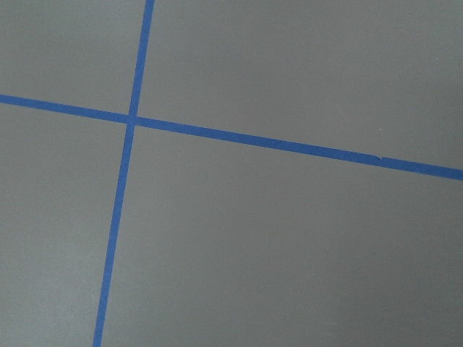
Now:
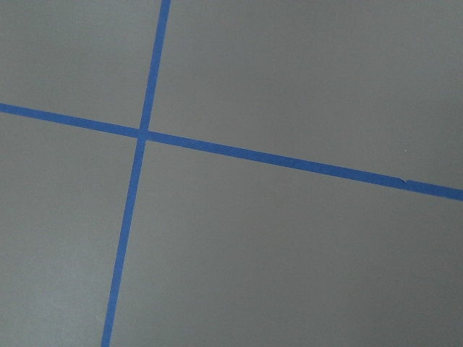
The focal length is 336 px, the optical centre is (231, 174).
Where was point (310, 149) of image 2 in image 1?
[291, 130]
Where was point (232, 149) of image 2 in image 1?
[217, 132]
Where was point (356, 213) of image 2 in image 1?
[335, 190]
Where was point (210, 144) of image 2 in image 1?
[196, 128]
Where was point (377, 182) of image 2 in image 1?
[354, 160]
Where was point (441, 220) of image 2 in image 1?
[415, 194]
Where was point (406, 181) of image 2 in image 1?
[381, 158]
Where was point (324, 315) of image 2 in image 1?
[306, 287]
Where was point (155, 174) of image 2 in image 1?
[145, 158]
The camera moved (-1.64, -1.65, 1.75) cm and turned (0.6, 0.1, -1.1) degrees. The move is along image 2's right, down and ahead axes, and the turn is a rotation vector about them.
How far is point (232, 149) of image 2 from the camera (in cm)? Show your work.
In image 1: (217, 132)
Lens distortion: small
With the camera's turn undone = (217, 132) rotated by (-0.6, -0.1, 1.1) degrees = (217, 135)
Parallax in x = 217 - 232 = -15 px
Pixels from centre = 217 - 231 = -14 px
Depth = (focal length * move right - pixels from centre * move ahead) / parallax = (336 * (-1.64) - (-14) * 1.75) / (-15) = (-551.04 - (-24.5)) / (-15) = -526.54 / (-15) = 35.1 cm
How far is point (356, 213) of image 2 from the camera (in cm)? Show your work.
In image 1: (335, 190)
Lens distortion: small
With the camera's turn undone = (335, 190) rotated by (-0.6, -0.1, 1.1) degrees = (334, 196)
Parallax in x = 334 - 356 = -22 px
Pixels from centre = 334 - 231 = 103 px
Depth = (focal length * move right - pixels from centre * move ahead) / parallax = (336 * (-1.64) - 103 * 1.75) / (-22) = (-551.04 - 180.25) / (-22) = -731.29 / (-22) = 33.2 cm
